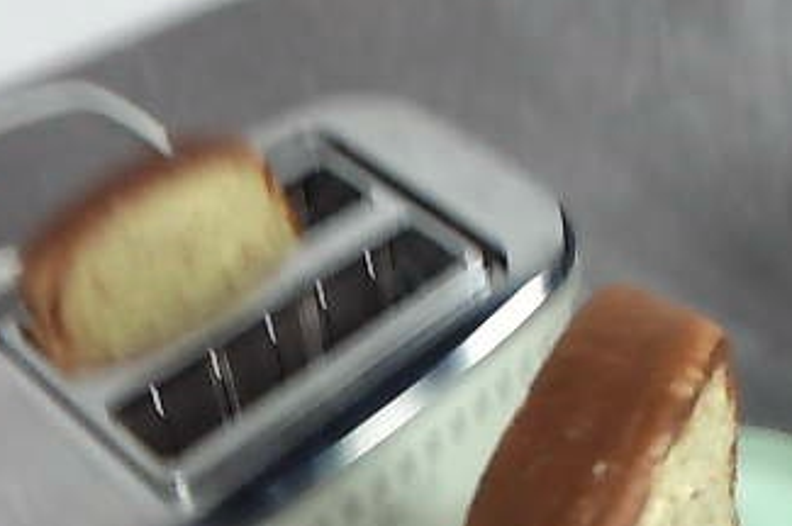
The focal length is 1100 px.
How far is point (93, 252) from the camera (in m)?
0.376
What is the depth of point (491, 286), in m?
0.422
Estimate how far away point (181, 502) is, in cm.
35.2
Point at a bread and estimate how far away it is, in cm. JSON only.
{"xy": [176, 234], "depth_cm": 39.9}
